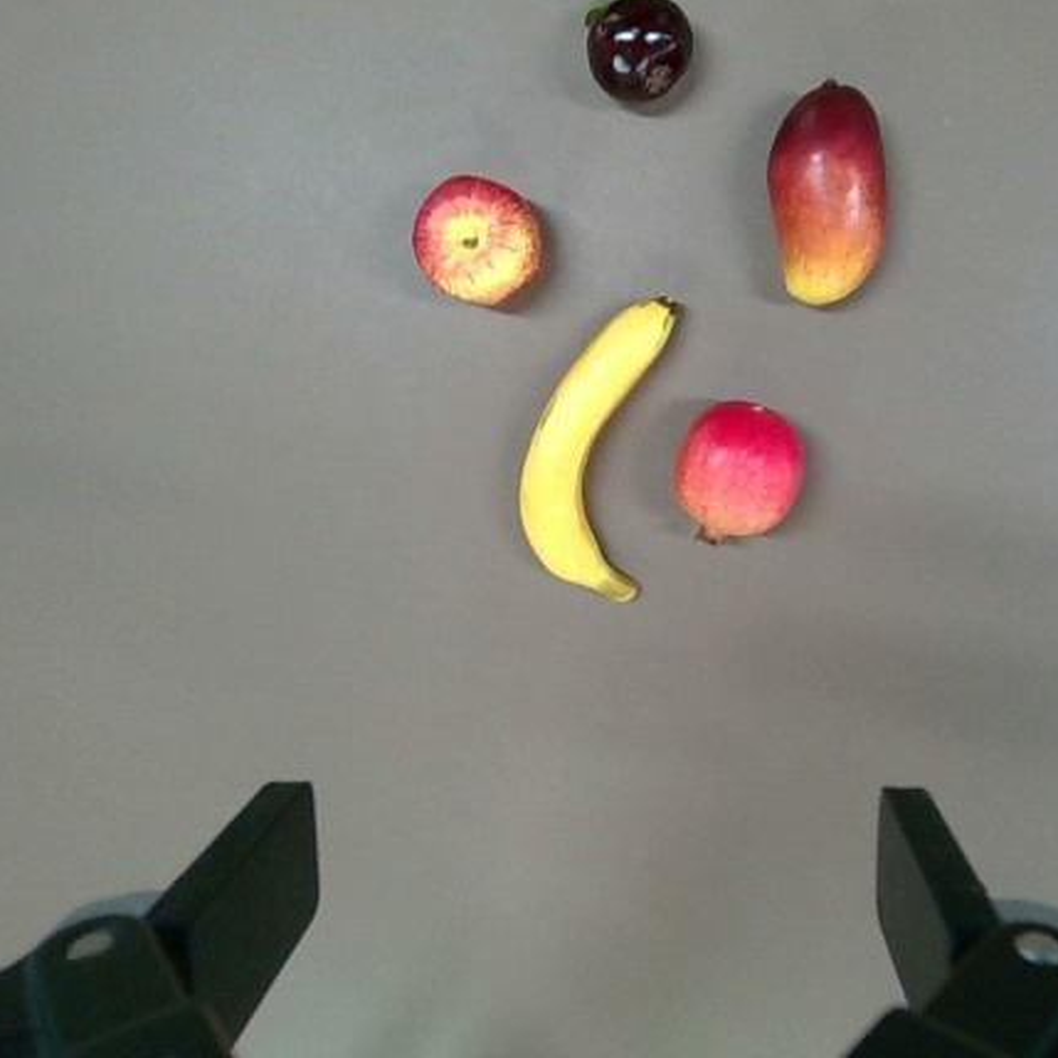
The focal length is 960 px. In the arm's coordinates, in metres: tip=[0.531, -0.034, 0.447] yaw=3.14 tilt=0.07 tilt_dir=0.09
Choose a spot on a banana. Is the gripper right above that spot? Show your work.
Banana: pixel (558, 529)
Spot straight below the gripper: (693, 506)
Offset right in the picture ≈ -0.082 m
Offset up in the picture ≈ -0.009 m
Picture right, in the arm's axes = (cos(yaw), sin(yaw)) = (cos(3.14), sin(3.14)) = (-1.000, 0.002)
Picture up, in the arm's axes = (-sin(yaw), cos(yaw)) = (-0.002, -1.000)
Move = offset right × picture right + offset up × picture up = -0.082 × (-1.000, 0.002) + (-0.009) × (-0.002, -1.000) = (0.082, 0.009) m
Target = tip + move = (0.531, -0.034) + (0.082, 0.009) = (0.613, -0.025) m
Distance to move = √(0.082² + 0.009²) = 0.082 m
Lined up (within 0.02 m)? 0.082 ≥ 0.02, so no
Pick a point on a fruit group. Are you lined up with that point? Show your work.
Fruit group: pixel (827, 156)
Spot straight below the gripper: (693, 506)
Offset right in the picture ≈ 0.080 m
Offset up in the picture ≈ 0.202 m
Picture right, in the arm's axes = (cos(yaw), sin(yaw)) = (cos(3.14), sin(3.14)) = (-1.000, 0.002)
Picture up, in the arm's axes = (-sin(yaw), cos(yaw)) = (-0.002, -1.000)
Move = offset right × picture right + offset up × picture up = 0.080 × (-1.000, 0.002) + 0.202 × (-0.002, -1.000) = (-0.080, -0.202) m
Target = tip + move = (0.531, -0.034) + (-0.080, -0.202) = (0.451, -0.236) m
Distance to move = √((-0.080)² + (-0.202)²) = 0.217 m
Lined up (within 0.02 m)? 0.217 ≥ 0.02, so no
